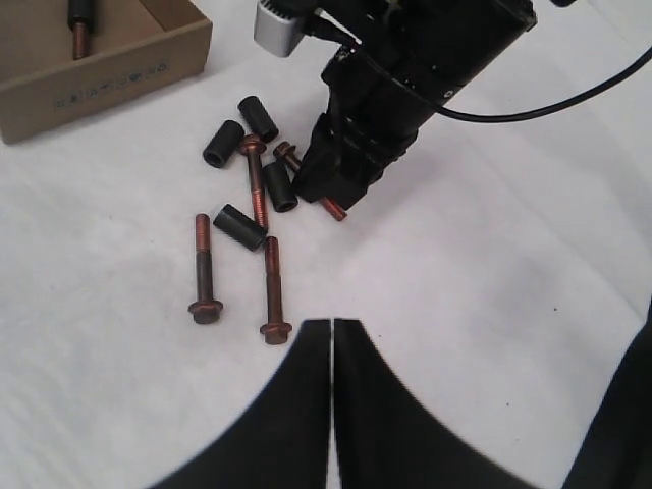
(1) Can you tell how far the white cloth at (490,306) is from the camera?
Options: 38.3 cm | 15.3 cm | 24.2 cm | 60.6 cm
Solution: 38.3 cm
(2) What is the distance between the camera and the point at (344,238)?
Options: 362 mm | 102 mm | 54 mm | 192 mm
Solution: 362 mm
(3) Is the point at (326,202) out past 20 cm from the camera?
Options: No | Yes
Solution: Yes
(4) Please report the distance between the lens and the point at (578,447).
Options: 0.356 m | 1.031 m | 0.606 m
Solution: 0.356 m
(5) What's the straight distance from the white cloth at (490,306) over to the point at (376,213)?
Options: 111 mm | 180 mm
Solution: 111 mm
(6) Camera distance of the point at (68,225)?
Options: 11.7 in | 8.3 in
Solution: 11.7 in
